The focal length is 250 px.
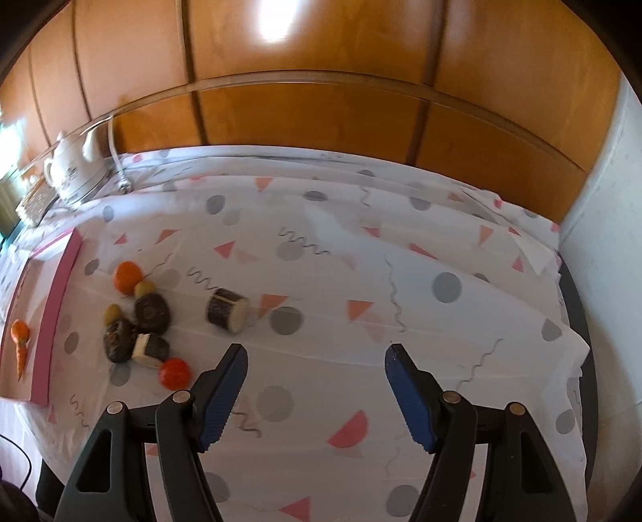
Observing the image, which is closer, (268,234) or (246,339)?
(246,339)

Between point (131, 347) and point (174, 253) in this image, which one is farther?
point (174, 253)

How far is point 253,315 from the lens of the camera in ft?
0.754

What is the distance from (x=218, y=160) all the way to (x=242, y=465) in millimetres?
432

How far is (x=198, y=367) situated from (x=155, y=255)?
16.6 centimetres

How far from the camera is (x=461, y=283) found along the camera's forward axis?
0.211 meters

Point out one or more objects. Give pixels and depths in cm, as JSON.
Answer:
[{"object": "bare tablecloth", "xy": [401, 281], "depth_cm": 24.3}]

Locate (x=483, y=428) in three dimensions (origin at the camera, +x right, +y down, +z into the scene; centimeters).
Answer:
(5.6, 5.0, 5.7)

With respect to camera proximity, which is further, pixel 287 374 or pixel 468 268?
pixel 468 268

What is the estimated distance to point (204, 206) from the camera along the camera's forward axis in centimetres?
31.5

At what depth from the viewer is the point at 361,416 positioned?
17.7 centimetres

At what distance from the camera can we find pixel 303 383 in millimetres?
194

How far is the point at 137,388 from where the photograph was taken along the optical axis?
0.174m

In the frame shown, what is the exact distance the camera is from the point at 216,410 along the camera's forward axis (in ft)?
0.240

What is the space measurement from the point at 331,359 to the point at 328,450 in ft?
0.258

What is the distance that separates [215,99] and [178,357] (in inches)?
16.08

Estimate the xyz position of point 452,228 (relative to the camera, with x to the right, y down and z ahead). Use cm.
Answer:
(17.6, -6.6, 27.8)

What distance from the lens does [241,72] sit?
277mm
